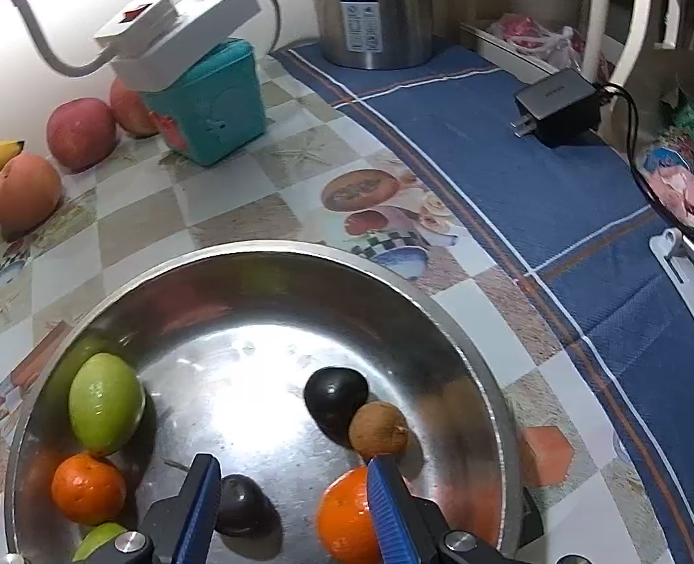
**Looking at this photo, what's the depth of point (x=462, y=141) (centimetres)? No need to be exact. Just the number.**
31

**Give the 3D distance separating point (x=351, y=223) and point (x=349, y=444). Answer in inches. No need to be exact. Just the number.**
5

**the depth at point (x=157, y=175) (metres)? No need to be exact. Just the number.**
0.31

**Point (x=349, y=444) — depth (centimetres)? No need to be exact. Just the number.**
17

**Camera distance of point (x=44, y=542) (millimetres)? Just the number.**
126

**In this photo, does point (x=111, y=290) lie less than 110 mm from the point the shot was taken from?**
No.

